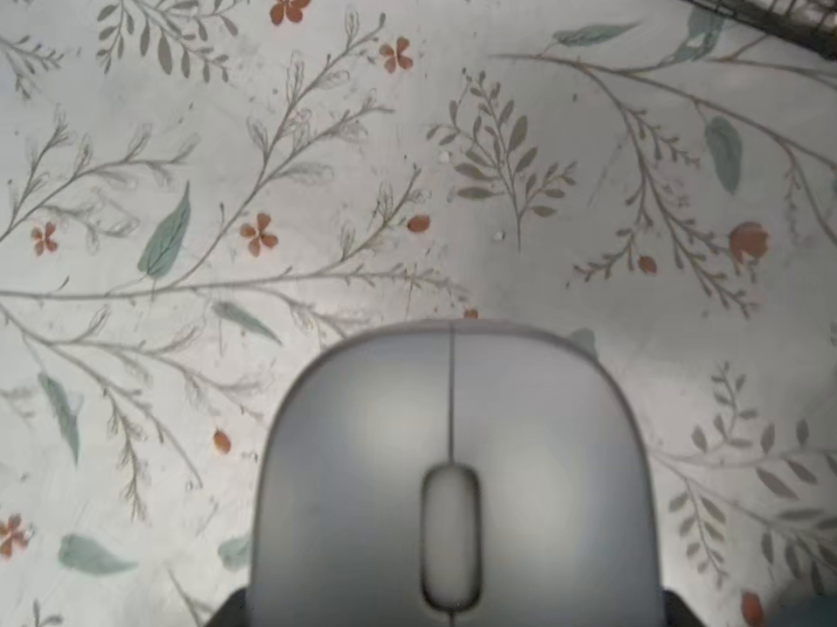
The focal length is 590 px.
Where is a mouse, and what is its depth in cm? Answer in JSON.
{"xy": [456, 578], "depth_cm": 7.0}
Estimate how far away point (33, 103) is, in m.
0.222
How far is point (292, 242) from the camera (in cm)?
20.2
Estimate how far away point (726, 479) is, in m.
0.176
